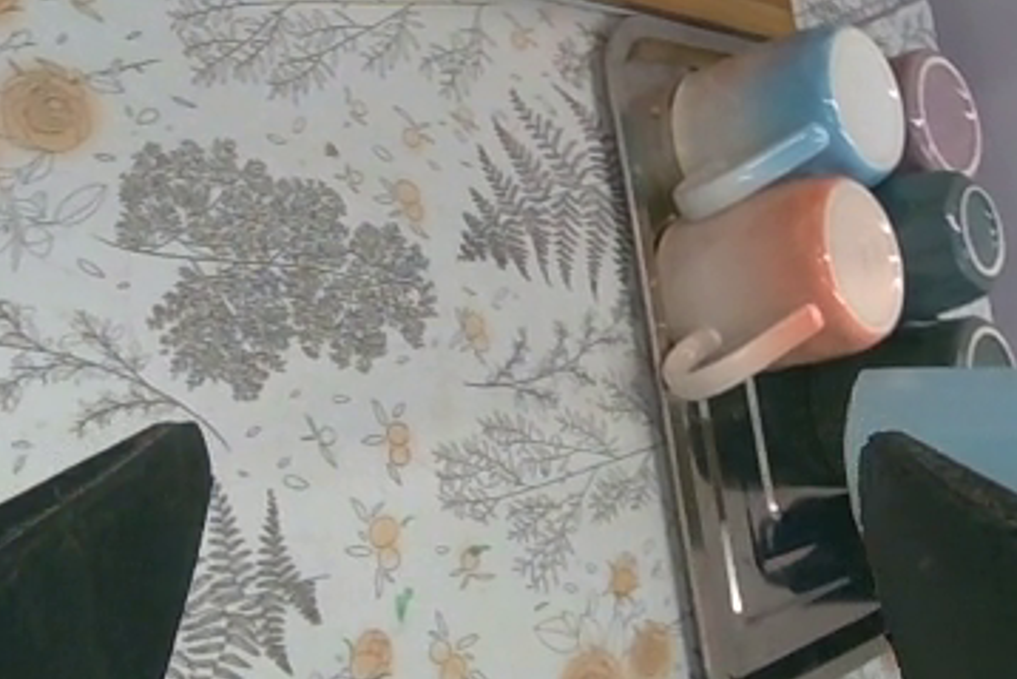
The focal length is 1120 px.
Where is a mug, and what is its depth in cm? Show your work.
Position in the image: (805, 103)
Edges: (672, 140), (898, 97)
Apparent size = sqrt((898 - 672)**2 + (140 - 97)**2) = 230 px
True size ~ 11.5 cm
Depth = focal length * true size / apparent size = 1120 * 11.5 / 230 = 56.0 cm
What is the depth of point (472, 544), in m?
0.43
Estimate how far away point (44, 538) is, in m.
0.10
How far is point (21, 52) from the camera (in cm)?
34.1
